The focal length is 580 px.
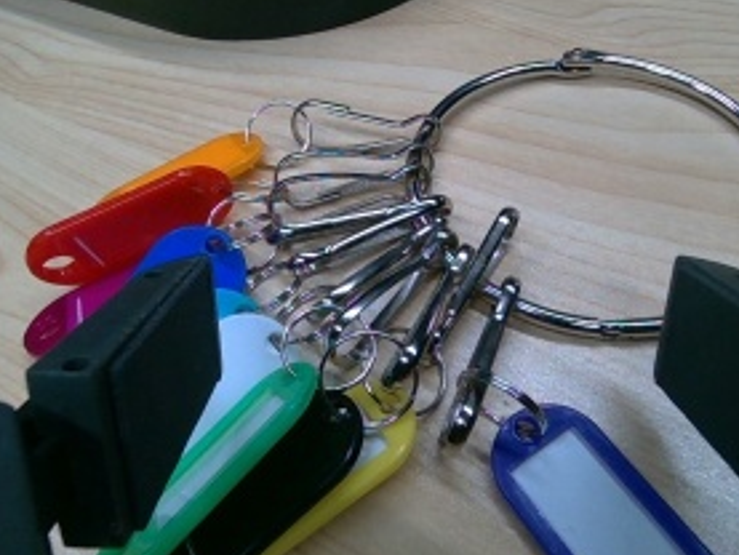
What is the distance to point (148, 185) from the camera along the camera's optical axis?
0.130 metres

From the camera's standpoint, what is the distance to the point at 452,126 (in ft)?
0.509

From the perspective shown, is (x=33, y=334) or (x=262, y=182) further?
(x=262, y=182)

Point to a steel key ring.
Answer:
[676, 174]

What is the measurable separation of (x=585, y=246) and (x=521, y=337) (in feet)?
0.091

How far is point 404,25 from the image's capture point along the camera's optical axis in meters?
0.183

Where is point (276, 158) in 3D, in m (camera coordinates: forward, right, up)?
(0.157, -0.025, 0.032)

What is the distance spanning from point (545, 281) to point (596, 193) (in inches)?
1.12

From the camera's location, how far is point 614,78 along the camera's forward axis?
0.516 ft

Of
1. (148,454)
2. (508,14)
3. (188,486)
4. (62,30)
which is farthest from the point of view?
(62,30)

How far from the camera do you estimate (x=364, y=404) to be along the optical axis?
10.9cm

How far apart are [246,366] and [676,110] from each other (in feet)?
0.412

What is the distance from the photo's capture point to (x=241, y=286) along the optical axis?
5.03 inches

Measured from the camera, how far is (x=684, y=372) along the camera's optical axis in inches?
3.35

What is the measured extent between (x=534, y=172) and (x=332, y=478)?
8.9 centimetres

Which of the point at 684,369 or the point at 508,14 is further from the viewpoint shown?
the point at 508,14

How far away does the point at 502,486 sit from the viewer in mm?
102

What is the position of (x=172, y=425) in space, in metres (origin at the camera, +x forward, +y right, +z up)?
(0.076, -0.025, -0.019)
